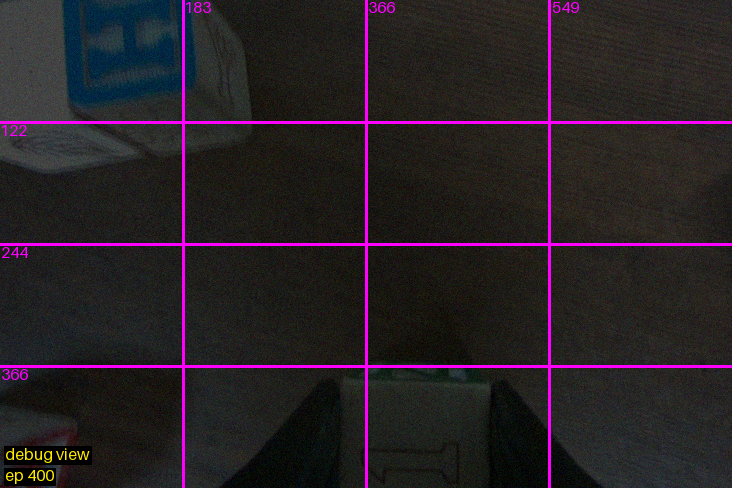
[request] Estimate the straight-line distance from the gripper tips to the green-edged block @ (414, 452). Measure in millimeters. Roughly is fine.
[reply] 14 millimeters.
